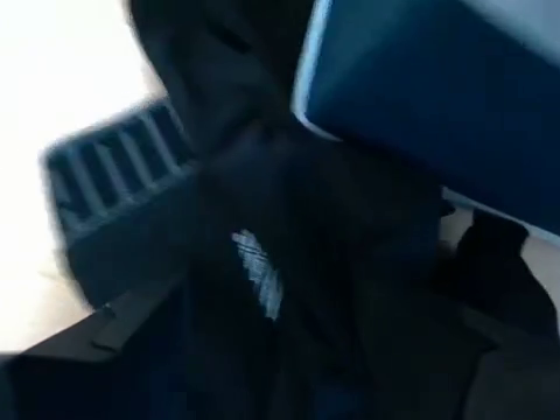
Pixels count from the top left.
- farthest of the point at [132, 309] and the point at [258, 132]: The point at [258, 132].
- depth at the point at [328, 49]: 99 millimeters.
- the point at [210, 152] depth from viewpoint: 112 millimeters.
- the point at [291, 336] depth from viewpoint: 104 millimeters.
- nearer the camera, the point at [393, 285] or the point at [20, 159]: The point at [393, 285].
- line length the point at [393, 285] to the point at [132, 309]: 57 millimeters.
